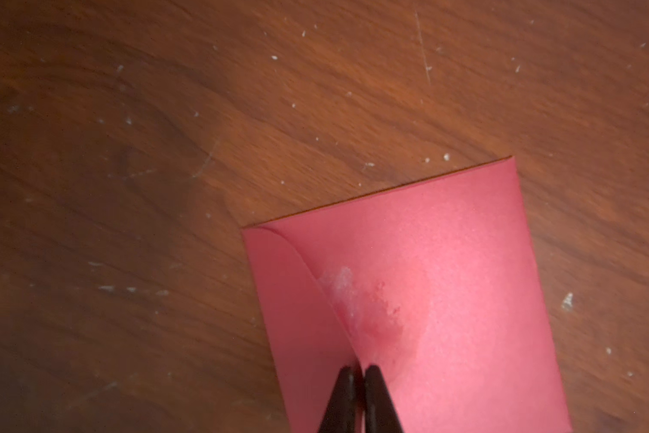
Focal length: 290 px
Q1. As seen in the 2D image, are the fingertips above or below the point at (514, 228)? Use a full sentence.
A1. In the 2D image, the fingertips are below the point at (514, 228).

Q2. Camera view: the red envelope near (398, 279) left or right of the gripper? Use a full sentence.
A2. The side of the gripper that the red envelope is on is the right.

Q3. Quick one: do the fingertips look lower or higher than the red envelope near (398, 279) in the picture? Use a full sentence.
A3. The fingertips are lower in the picture.

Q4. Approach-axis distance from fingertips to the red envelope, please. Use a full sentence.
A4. The approach-axis offset between the TCP and the red envelope is 28 millimetres.

